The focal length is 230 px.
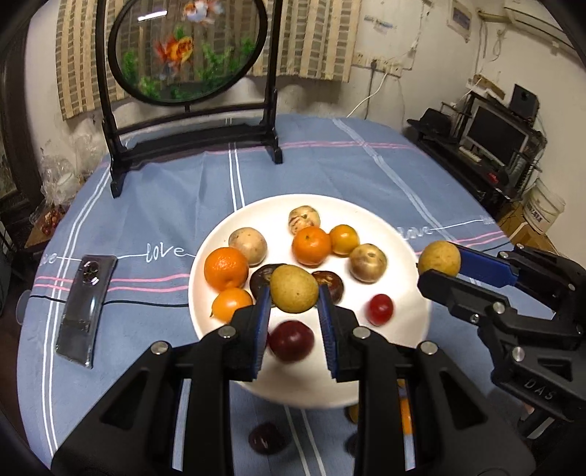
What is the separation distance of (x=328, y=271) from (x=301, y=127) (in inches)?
17.46

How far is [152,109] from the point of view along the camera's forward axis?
0.801 metres

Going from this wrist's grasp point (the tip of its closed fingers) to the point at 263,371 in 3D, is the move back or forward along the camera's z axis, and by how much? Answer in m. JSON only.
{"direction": "forward", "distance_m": 0.038}

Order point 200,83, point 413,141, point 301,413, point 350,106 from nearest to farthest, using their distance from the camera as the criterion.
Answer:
point 301,413 → point 200,83 → point 350,106 → point 413,141

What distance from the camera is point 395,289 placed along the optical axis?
24.1 cm

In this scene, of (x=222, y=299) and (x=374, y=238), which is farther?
(x=374, y=238)

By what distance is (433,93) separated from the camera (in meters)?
1.046

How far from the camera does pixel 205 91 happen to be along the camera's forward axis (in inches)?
13.51

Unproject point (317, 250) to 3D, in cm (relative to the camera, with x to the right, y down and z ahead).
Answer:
(2.7, 2.0, 24.0)

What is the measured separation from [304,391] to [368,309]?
0.329 ft

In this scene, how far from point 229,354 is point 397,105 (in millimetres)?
1461

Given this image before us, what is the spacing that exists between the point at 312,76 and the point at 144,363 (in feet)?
3.352

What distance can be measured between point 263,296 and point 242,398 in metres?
0.128

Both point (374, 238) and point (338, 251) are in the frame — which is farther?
point (374, 238)

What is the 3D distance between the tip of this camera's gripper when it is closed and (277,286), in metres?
0.021

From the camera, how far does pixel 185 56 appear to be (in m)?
0.277

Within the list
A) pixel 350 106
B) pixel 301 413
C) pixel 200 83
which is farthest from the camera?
pixel 350 106

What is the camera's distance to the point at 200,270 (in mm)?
215

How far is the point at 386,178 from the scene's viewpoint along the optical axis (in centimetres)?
41.1

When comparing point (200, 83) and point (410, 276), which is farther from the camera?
point (200, 83)

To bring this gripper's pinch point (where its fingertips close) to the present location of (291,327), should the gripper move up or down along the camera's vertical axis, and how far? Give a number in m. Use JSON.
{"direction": "down", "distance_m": 0.043}

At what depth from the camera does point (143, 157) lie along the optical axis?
0.373 meters

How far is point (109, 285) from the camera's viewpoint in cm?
20.9

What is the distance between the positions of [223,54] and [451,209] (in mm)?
529

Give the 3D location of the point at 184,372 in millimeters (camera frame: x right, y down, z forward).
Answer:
(-39, 51, 63)

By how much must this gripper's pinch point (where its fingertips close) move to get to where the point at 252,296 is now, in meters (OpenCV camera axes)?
(-0.040, 0.030, 0.089)

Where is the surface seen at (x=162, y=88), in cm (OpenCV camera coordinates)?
(-24.2, -26.7, 30.2)
